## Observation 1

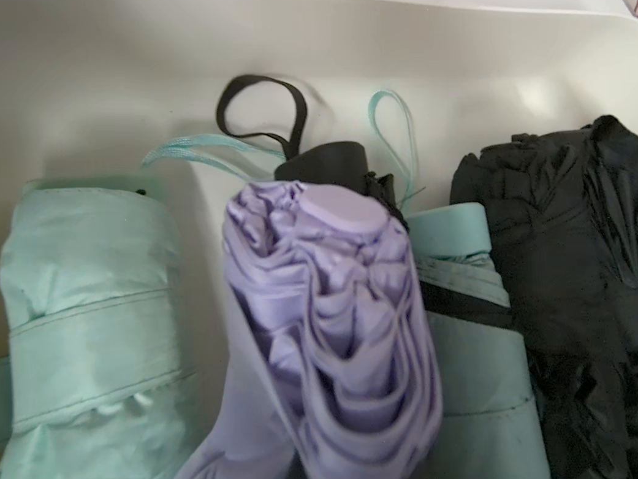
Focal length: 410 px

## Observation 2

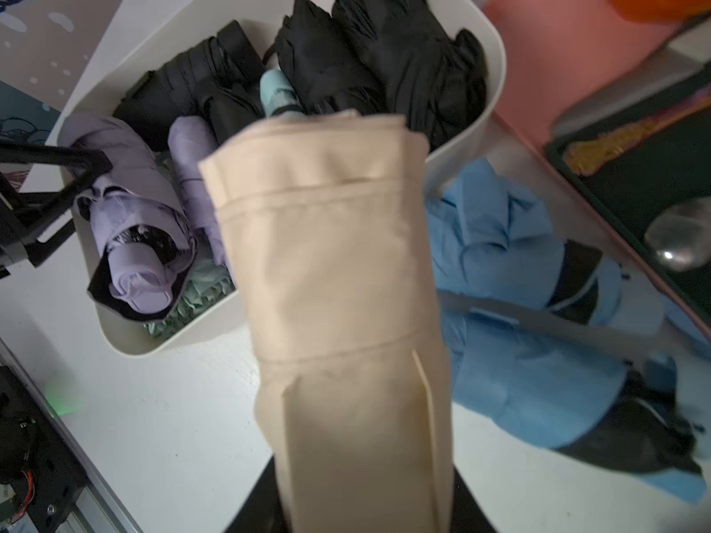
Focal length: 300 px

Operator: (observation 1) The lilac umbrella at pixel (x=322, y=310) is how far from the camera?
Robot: 0.078 m
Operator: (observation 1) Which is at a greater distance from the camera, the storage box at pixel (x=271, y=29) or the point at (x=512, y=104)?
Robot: The point at (x=512, y=104)
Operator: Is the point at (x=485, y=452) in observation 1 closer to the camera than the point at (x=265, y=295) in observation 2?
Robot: No
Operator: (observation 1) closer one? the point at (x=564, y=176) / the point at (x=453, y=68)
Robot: The point at (x=564, y=176)
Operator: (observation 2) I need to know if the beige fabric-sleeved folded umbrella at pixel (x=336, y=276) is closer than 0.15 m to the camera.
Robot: Yes
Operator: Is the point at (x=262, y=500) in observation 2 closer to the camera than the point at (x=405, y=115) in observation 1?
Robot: Yes
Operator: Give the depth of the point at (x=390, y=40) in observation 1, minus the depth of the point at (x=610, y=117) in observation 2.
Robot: -0.031 m
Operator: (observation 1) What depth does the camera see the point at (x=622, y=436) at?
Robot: 0.184 m
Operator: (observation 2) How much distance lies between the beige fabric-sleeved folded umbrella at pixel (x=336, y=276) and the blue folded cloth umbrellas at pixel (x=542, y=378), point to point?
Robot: 0.174 m
